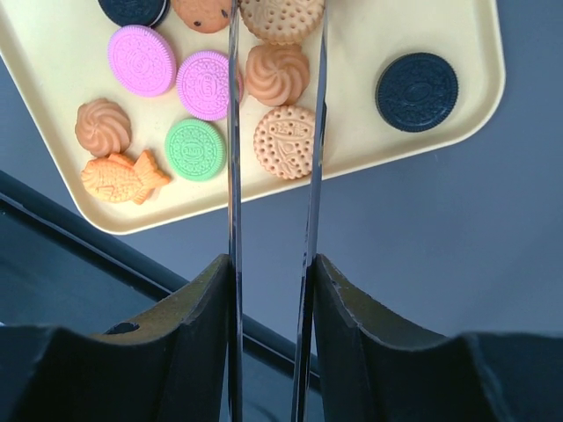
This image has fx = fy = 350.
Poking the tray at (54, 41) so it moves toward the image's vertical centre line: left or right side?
left
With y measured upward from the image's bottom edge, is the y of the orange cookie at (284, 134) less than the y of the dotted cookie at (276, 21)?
yes
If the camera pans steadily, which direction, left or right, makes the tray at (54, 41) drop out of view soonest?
right
